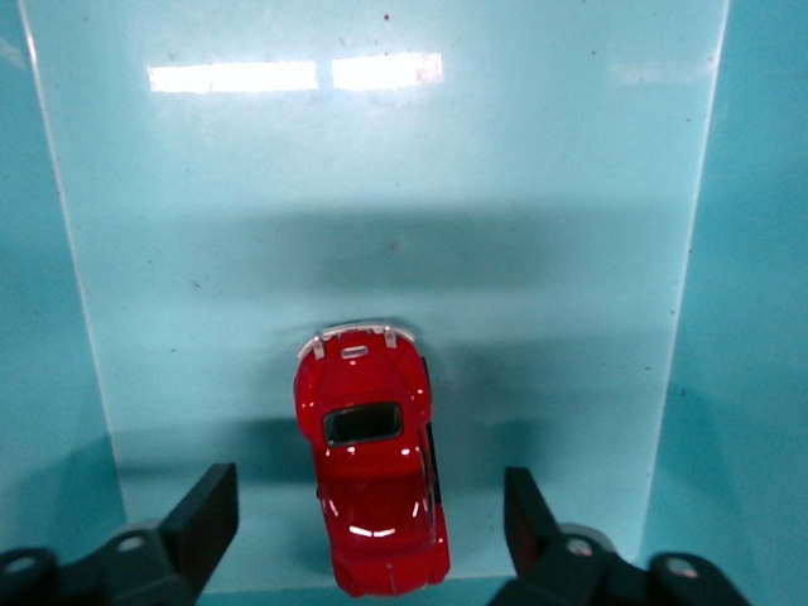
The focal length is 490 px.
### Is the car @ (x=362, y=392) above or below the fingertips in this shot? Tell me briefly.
In the shot, the car @ (x=362, y=392) is above the fingertips.

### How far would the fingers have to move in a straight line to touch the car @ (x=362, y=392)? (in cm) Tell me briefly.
Straight-line range from the fingertips to the car: 3 cm.

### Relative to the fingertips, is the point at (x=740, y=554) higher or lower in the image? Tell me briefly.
In the image, the point at (x=740, y=554) appears lower than the fingertips.

